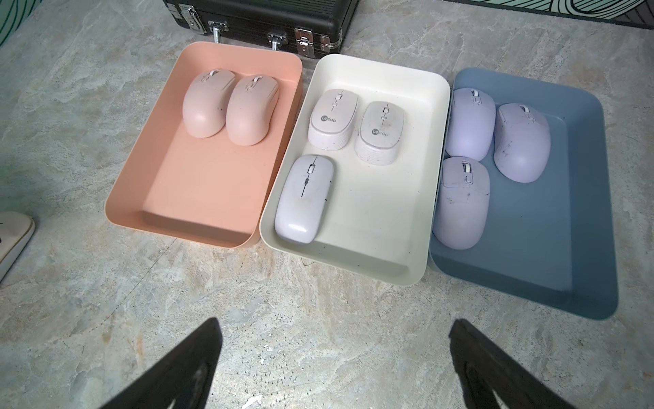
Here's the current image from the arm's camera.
Pick the nearer of the black textured briefcase at 262,14 and the slate-blue tray at 531,240. Format: JSON
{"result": "slate-blue tray"}
How far does the salmon-pink shallow plastic tray at 198,184 lie from the point of view of this shot (centimetres)? Roughly is fine. Format: JSON
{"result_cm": 32}
What's the straight distance from the point at 243,54 over to the salmon-pink shallow plastic tray at 198,184 (centimetres)? Roughly is fine. Format: JSON
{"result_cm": 20}
Estimate how far from the lens the white tray at 382,212 is. Use centimetres. Roughly is fine. Format: JSON
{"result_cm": 30}
What's the camera's distance to the point at 468,343 (centimetres)? Roughly is fine. Format: JSON
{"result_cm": 9}
